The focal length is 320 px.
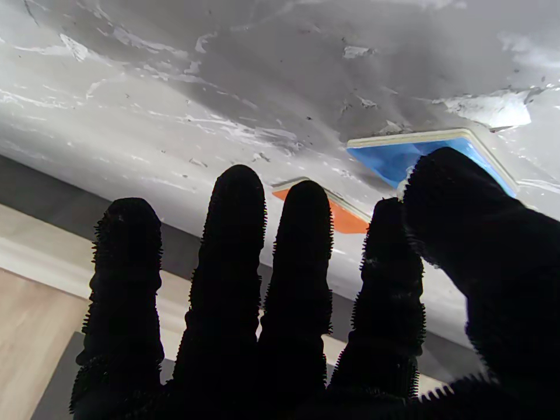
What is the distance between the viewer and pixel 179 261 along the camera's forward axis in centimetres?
41.4

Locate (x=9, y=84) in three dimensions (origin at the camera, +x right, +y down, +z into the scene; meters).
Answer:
(-0.133, -0.062, 0.153)

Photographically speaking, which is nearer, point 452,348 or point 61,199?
point 61,199

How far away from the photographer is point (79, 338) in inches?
14.14

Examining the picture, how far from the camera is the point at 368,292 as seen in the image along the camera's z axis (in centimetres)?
11.0

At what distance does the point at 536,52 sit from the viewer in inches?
2.30

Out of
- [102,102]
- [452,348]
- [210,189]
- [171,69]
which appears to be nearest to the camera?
[171,69]

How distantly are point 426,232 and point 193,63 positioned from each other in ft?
0.255

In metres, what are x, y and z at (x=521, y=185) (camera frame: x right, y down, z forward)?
(0.072, -0.007, 0.096)

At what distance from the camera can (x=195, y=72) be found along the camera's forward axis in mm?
97

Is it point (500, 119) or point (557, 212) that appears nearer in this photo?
point (500, 119)

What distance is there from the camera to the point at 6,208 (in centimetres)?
34.4

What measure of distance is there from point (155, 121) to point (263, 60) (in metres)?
0.075

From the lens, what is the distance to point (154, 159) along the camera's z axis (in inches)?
7.37

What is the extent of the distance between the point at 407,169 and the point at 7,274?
0.419m

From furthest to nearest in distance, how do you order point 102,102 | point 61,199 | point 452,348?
point 452,348 → point 61,199 → point 102,102

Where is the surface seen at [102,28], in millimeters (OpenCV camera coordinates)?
(-51, -53, 91)

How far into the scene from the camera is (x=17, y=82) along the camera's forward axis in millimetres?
147

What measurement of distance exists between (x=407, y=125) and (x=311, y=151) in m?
0.039

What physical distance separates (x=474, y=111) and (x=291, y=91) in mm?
46

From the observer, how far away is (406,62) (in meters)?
0.070

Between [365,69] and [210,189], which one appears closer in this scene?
[365,69]
